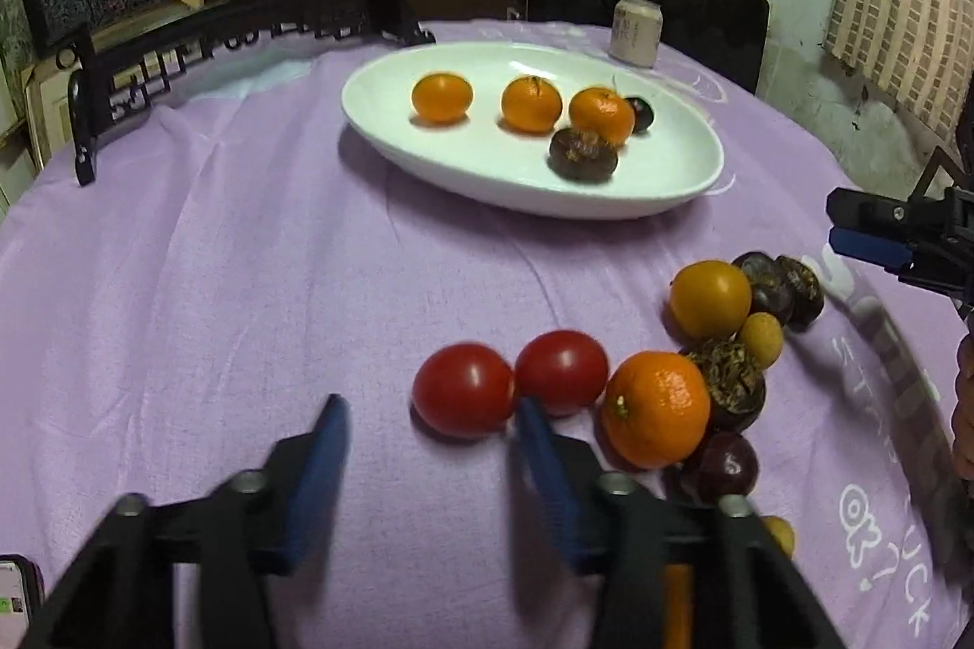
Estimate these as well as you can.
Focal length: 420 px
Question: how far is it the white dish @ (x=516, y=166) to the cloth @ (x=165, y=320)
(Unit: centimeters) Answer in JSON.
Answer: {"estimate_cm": 20.0}

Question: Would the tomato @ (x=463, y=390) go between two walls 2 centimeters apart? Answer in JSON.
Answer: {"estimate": false}

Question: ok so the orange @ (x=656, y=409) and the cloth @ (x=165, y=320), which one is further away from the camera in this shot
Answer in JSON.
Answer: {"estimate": "cloth"}

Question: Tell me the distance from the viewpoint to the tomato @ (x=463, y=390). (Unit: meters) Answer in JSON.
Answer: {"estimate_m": 0.116}

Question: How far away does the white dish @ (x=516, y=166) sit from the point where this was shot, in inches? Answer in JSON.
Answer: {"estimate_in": 9.0}

